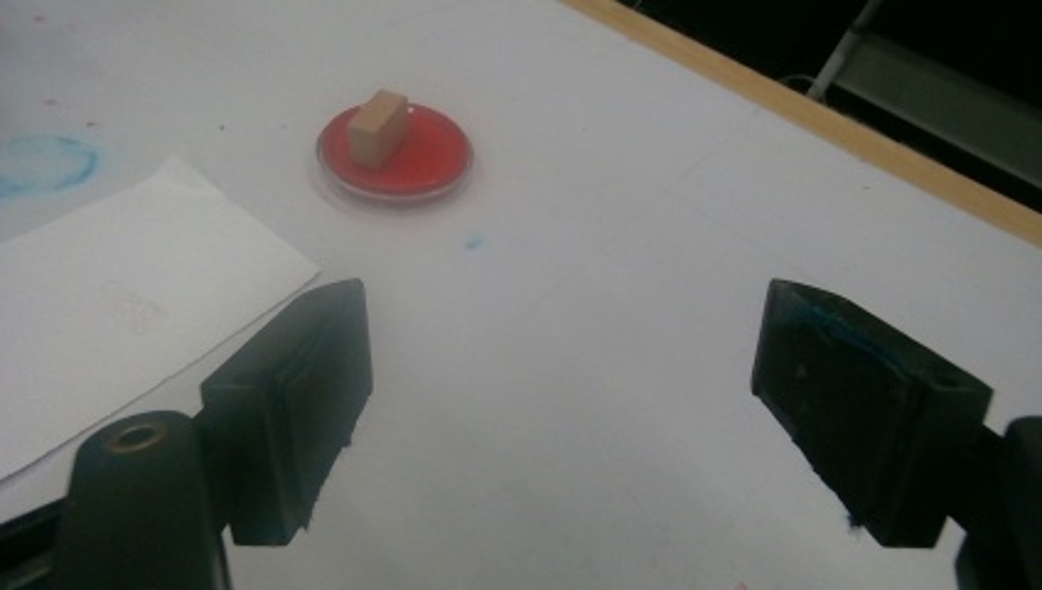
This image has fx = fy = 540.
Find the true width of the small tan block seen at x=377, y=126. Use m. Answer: Somewhere near 0.027 m.
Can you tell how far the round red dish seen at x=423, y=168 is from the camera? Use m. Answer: 0.270 m or so.
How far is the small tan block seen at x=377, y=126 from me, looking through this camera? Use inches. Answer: Maybe 9.8 in.
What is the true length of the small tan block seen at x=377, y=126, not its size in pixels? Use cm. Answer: Approximately 3.9 cm.
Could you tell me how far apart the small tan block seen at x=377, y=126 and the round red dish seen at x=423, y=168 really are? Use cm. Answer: Around 3.2 cm, point to point.
